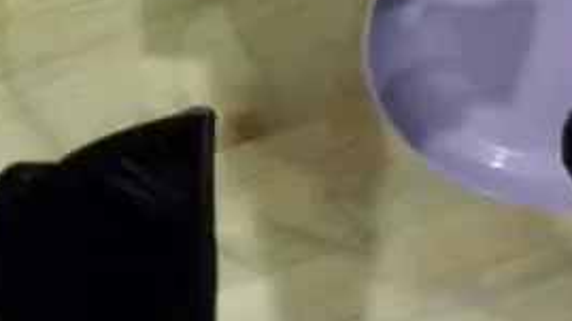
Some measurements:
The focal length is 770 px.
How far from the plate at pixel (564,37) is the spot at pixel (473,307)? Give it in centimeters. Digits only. 23.4
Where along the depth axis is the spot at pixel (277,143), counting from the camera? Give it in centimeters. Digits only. 50.0
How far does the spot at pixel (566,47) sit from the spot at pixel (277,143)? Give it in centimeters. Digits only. 19.4
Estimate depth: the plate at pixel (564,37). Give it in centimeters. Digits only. 36.5
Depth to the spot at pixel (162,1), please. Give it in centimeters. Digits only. 47.0
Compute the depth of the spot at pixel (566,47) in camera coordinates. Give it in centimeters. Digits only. 36.7
